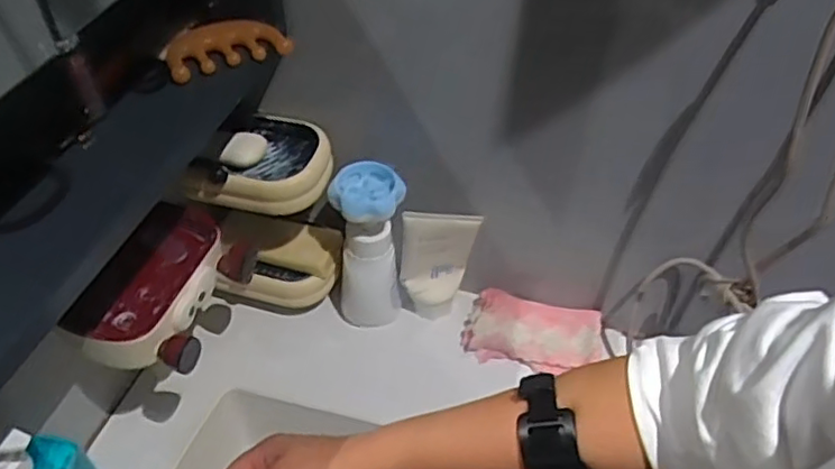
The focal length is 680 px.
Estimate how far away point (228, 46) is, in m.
0.55
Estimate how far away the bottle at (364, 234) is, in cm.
72.0
